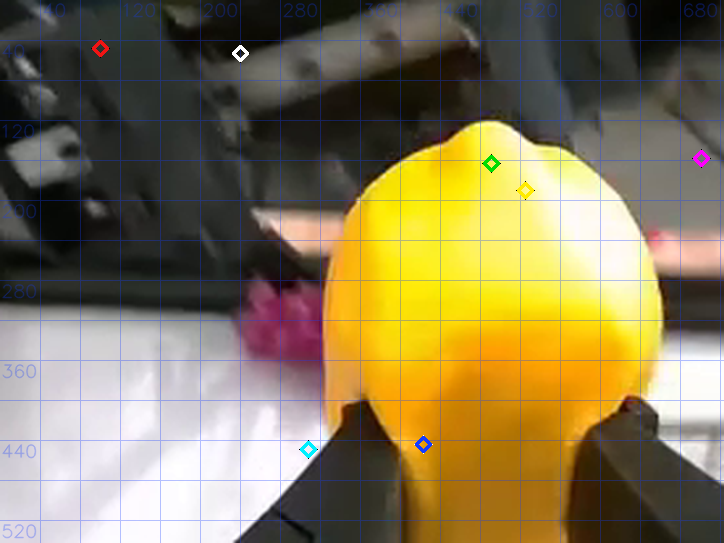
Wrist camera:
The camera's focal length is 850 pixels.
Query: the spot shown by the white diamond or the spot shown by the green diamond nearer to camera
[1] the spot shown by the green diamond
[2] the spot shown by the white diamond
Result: 1
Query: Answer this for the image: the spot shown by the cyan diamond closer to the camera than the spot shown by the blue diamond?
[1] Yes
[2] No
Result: 2
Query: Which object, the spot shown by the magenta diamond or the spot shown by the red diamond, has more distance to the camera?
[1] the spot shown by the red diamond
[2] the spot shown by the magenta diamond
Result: 2
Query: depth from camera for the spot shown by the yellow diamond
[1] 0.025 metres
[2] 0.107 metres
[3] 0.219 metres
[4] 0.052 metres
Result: 2
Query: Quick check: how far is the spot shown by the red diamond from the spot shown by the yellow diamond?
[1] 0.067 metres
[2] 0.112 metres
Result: 2
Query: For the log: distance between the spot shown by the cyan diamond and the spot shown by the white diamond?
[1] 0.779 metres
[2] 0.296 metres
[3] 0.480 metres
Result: 2
